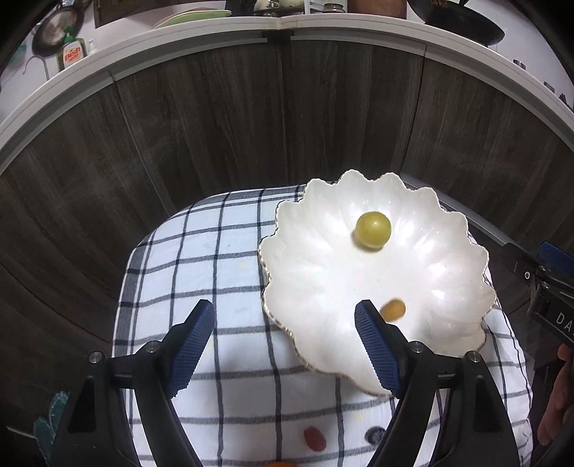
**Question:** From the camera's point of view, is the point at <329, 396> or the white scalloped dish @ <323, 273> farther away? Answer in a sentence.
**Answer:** My answer is the white scalloped dish @ <323, 273>.

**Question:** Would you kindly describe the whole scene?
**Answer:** A large white bowl with a scalloped rim sits on a white cloth with dark checked lines, holding a round green item and a smaller orange-brown one. A few small, rounded items lie on the cloth near the black gripper fingers. Behind them are dark wood-grain panels below a curved pale counter with kitchen items on it.

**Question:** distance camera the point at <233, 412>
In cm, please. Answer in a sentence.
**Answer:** I'd say 17.4 cm.

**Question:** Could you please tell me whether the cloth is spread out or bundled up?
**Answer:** The cloth is spread out over the surface.

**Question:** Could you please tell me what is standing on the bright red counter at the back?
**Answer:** The counter is pale, not red; cookware and a bottle are on it.

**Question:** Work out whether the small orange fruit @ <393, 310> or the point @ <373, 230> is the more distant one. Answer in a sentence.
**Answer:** The point @ <373, 230> is further away.

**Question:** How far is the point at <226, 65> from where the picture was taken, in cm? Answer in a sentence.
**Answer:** It's roughly 36.9 cm from the lens.

